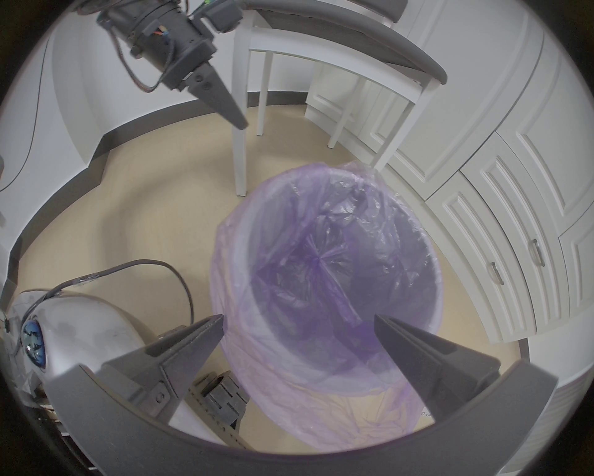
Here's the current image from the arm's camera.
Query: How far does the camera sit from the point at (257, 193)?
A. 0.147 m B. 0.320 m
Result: A. 0.147 m
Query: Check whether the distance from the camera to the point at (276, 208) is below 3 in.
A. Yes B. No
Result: B. No
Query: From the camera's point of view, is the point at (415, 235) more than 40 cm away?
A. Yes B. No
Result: B. No
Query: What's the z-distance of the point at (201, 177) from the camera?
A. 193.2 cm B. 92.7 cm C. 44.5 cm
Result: C. 44.5 cm
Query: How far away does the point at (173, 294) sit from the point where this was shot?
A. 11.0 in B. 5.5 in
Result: A. 11.0 in
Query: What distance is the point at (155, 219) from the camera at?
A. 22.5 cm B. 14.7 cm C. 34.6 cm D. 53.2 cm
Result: C. 34.6 cm
